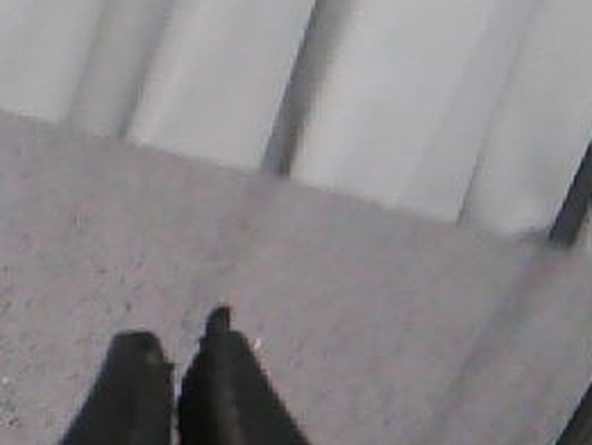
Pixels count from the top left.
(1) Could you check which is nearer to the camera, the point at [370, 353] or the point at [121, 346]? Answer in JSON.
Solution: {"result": "point at [121, 346]"}
